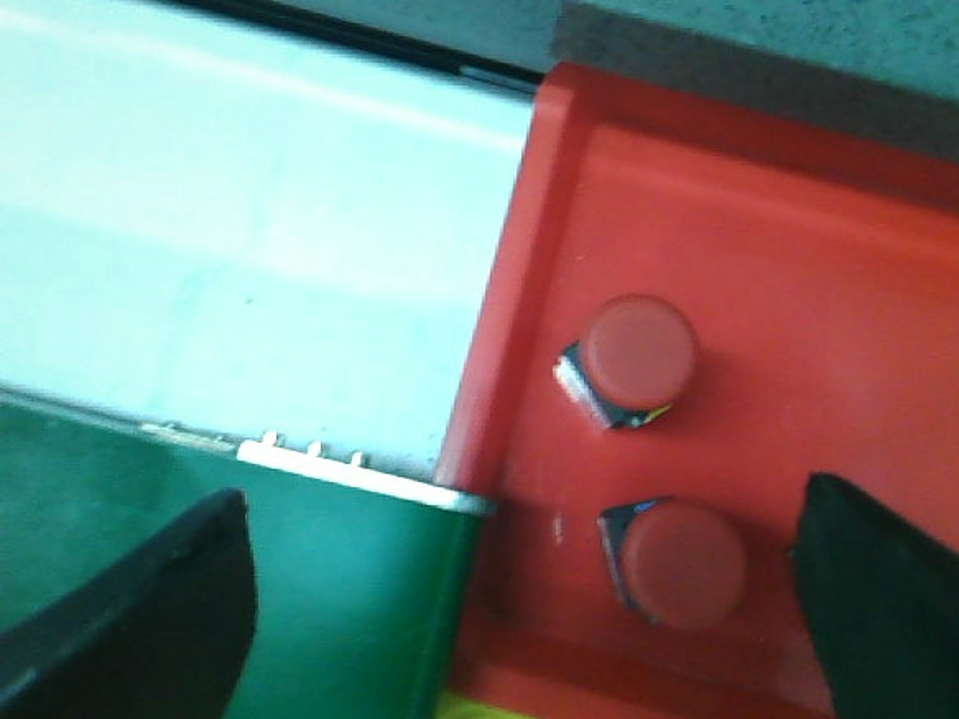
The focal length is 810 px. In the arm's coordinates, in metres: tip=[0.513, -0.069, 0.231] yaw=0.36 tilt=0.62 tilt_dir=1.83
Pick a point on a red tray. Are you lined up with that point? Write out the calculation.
Red tray: pixel (872, 318)
Going straight down, the gripper lands at: (502, 543)
Error right in the picture ~ 0.154 m
Error up in the picture ~ 0.087 m
Picture right, in the arm's axes = (cos(yaw), sin(yaw)) = (cos(0.36), sin(0.36)) = (0.936, 0.352)
Picture up, in the arm's axes = (-sin(yaw), cos(yaw)) = (-0.352, 0.936)
Move = error right * picture right + error up * picture up = 0.154 * (0.936, 0.352) + 0.087 * (-0.352, 0.936) = (0.114, 0.136) m
Goal = tip + move = (0.513, -0.069) + (0.114, 0.136) = (0.627, 0.067) m
Distance to move = sqrt(0.114**2 + 0.136**2) = 0.177 m
Lined up (within 0.02 m)? 0.177 >= 0.02, so no
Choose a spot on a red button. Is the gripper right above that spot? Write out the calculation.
Red button: pixel (637, 343)
Going straight down, the gripper lands at: (502, 543)
Error right in the picture ~ 0.041 m
Error up in the picture ~ 0.060 m
Picture right, in the arm's axes = (cos(yaw), sin(yaw)) = (cos(0.36), sin(0.36)) = (0.936, 0.352)
Picture up, in the arm's axes = (-sin(yaw), cos(yaw)) = (-0.352, 0.936)
Move = error right * picture right + error up * picture up = 0.041 * (0.936, 0.352) + 0.060 * (-0.352, 0.936) = (0.017, 0.071) m
Goal = tip + move = (0.513, -0.069) + (0.017, 0.071) = (0.530, 0.002) m
Distance to move = sqrt(0.017**2 + 0.071**2) = 0.073 m
Lined up (within 0.02 m)? 0.073 >= 0.02, so no
